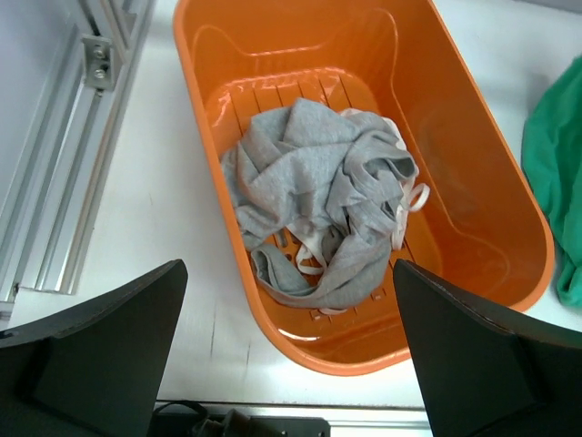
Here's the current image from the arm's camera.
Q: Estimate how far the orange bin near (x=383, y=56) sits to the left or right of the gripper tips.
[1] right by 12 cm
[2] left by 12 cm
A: 1
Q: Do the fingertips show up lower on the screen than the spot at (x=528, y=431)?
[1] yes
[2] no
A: 2
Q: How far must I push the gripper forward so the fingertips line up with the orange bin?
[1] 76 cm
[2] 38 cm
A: 2
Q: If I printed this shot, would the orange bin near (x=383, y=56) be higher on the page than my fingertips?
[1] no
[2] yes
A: 2
